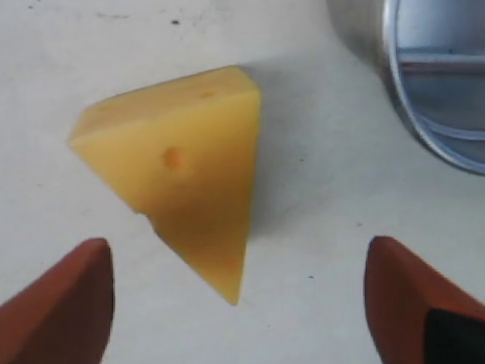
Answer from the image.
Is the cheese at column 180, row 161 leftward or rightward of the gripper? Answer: I'd say left.
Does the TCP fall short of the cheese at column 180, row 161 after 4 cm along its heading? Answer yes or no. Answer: no
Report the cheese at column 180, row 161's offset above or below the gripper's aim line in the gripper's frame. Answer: Move 2.3 cm up.
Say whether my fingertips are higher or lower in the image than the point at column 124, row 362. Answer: In the image, the fingertips appear higher than the point at column 124, row 362.
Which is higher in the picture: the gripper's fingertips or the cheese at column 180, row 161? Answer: The cheese at column 180, row 161 is higher in the picture.
